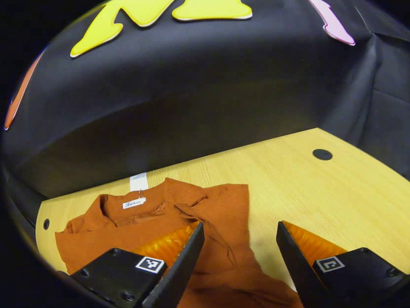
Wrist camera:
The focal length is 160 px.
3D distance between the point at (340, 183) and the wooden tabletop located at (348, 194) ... 34 millimeters
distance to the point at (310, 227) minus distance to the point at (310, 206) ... -31 millimeters
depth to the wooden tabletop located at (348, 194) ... 182 millimeters
